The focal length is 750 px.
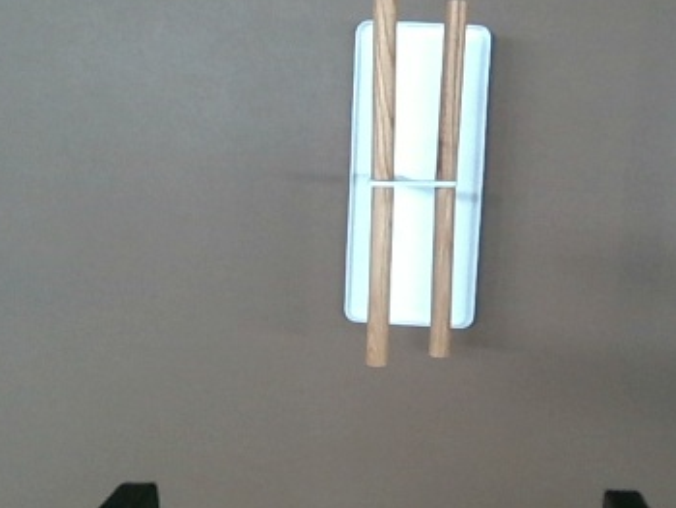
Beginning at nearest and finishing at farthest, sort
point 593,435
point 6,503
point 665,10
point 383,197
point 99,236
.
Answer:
point 383,197, point 665,10, point 593,435, point 99,236, point 6,503

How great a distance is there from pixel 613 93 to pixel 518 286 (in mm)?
172

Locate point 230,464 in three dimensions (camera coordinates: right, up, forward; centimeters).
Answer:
(-9.1, -18.2, 66.2)

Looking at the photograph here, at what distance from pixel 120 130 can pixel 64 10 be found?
0.343ft

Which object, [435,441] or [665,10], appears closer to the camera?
[665,10]

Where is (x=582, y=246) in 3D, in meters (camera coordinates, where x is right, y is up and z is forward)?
(0.199, 0.006, 0.590)

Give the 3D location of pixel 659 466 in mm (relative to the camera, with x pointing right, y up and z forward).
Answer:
(271, -180, 604)

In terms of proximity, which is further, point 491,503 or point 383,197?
point 491,503

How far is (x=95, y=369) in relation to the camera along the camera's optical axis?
0.669 m

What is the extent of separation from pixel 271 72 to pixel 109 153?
5.96 inches

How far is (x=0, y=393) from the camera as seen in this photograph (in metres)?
0.686

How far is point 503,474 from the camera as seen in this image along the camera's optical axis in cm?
62.6

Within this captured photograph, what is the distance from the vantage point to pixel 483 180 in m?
0.596

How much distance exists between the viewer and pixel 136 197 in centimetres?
64.3

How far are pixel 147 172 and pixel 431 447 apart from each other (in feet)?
1.081

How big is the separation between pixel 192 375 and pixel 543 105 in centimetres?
37.0

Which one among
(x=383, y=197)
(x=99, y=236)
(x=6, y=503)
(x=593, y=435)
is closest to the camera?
(x=383, y=197)

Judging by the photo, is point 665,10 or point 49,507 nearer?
point 665,10

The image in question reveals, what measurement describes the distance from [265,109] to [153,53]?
0.332ft

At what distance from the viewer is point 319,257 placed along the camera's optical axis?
2.054ft

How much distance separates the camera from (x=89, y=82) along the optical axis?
2.087 ft

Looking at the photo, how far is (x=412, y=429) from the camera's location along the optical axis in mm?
633

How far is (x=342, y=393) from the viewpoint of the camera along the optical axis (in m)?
0.638
